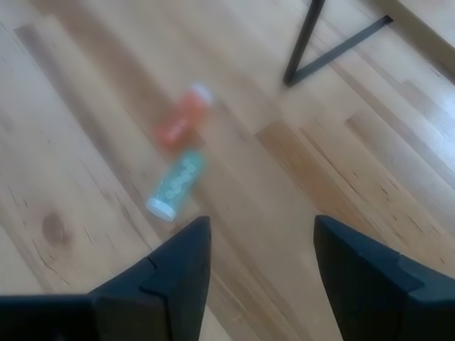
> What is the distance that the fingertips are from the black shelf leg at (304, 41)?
23.8 cm
